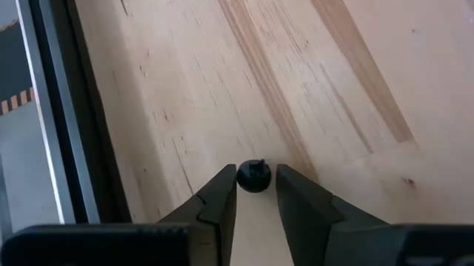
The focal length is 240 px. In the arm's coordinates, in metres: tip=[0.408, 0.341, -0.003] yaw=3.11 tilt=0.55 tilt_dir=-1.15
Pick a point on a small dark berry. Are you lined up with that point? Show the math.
Small dark berry: pixel (253, 176)
Spot straight below the gripper: (260, 176)
Gap right in the picture ≈ -0.002 m
Gap up in the picture ≈ 0.001 m
Picture right, in the arm's axes = (cos(yaw), sin(yaw)) = (cos(3.11), sin(3.11)) = (-1.000, 0.032)
Picture up, in the arm's axes = (-sin(yaw), cos(yaw)) = (-0.032, -1.000)
Move = gap right × picture right + gap up × picture up = -0.002 × (-1.000, 0.032) + 0.001 × (-0.032, -1.000) = (0.002, -0.001) m
Goal = tip + move = (0.408, 0.341) + (0.002, -0.001) = (0.410, 0.340) m
Distance to move = √(0.002² + (-0.001)²) = 0.002 m
Lined up (within 0.02 m)? 0.002 < 0.02, so yes
